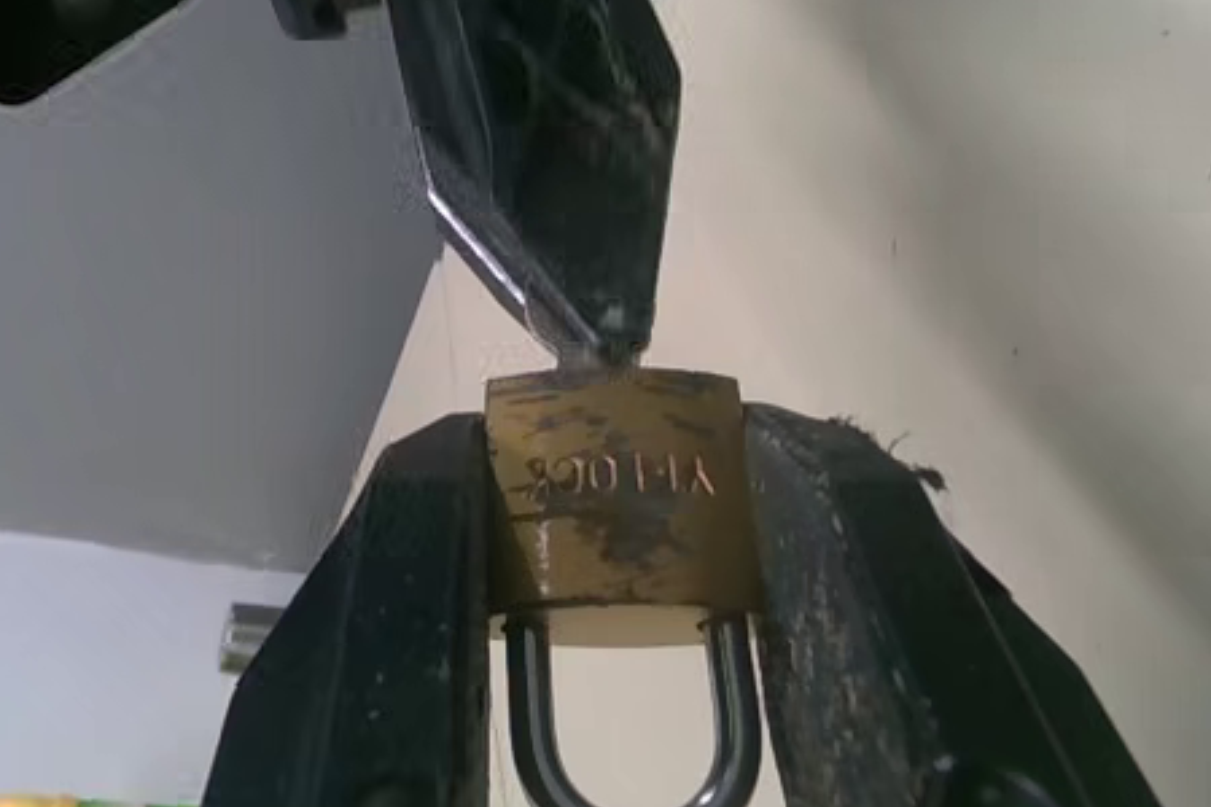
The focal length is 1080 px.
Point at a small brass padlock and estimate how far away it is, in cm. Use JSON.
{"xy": [625, 528], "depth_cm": 8.9}
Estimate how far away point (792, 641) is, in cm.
8.2
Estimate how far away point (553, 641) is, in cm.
9.8
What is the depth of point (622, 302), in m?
0.10
